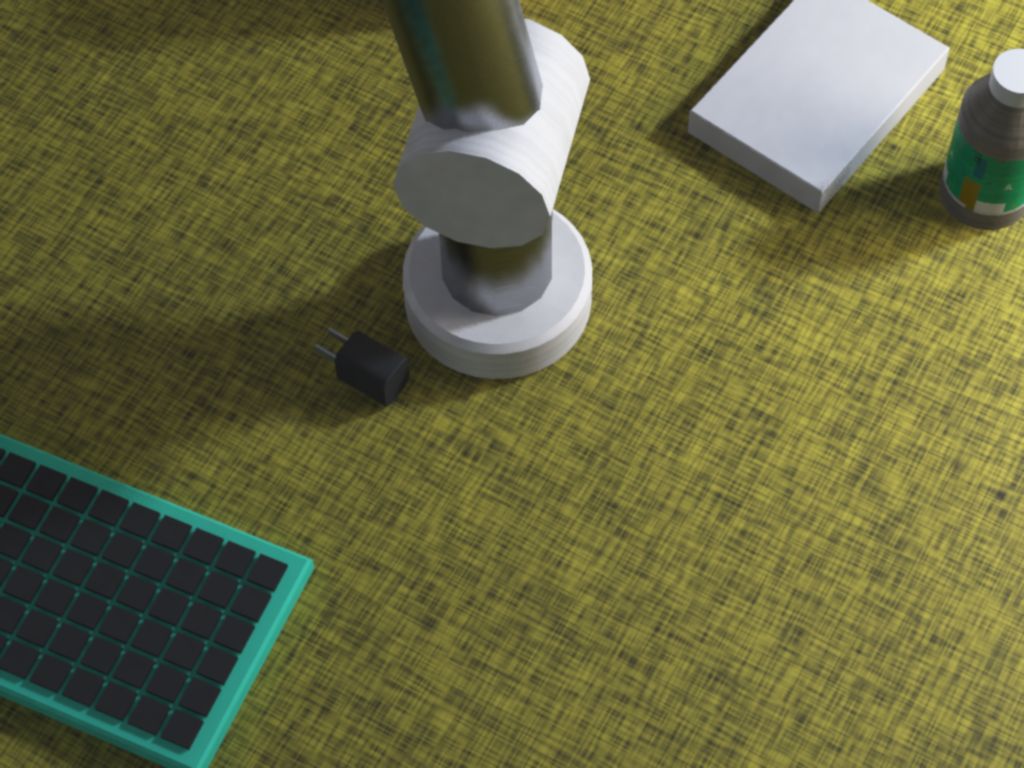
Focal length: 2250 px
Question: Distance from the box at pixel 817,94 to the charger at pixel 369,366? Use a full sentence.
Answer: In the real scene, the charger at pixel 369,366 and the box at pixel 817,94 are separated by 0.32 m, point to point.

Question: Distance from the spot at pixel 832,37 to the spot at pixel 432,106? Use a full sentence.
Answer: In the real scene, the spot at pixel 432,106 and the spot at pixel 832,37 are separated by 0.35 m, point to point.

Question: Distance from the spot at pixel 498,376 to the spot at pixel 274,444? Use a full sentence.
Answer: In the real scene, the spot at pixel 274,444 and the spot at pixel 498,376 are separated by 0.13 m, point to point.

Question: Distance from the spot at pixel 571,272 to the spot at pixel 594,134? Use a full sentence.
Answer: In the real scene, the spot at pixel 594,134 and the spot at pixel 571,272 are separated by 0.13 m, point to point.

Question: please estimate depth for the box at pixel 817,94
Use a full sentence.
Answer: The range from the camera to the box at pixel 817,94 is 1.32 m.

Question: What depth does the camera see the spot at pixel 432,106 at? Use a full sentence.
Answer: The spot at pixel 432,106 lies at roughly 1.08 m from the camera.

